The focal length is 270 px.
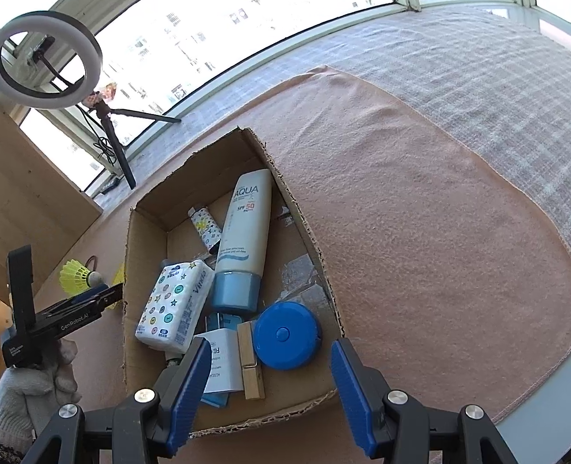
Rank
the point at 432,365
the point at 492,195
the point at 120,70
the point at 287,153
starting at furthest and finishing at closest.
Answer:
the point at 120,70 → the point at 287,153 → the point at 492,195 → the point at 432,365

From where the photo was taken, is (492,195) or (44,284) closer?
(492,195)

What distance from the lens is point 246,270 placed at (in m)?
0.216

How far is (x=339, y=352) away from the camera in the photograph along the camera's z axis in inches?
3.87

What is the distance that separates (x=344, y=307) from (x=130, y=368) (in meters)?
0.178

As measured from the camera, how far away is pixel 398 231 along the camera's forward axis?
8.36 inches

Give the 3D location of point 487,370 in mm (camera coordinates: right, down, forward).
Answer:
(140, 86, 129)

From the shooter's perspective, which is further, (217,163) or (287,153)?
(287,153)

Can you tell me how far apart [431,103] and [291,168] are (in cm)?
20.2

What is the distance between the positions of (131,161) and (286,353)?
1.988 ft

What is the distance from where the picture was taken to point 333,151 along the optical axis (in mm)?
293

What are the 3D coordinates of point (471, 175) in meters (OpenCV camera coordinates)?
(0.174, -0.060, 0.209)

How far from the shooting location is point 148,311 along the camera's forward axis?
0.657 feet

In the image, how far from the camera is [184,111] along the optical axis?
0.568m

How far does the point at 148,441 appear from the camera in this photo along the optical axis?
51 mm

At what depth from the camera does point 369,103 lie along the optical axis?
1.036 feet

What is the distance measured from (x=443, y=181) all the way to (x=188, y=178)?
26.7 centimetres

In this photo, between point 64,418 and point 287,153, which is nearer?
point 64,418

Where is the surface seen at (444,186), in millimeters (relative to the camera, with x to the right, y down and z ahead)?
(144, -46, 215)

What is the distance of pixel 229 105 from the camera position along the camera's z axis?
49.1cm

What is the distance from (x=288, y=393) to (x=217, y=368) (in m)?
0.055

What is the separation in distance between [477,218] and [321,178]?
156 millimetres

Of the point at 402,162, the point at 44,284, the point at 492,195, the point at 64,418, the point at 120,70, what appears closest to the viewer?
the point at 64,418
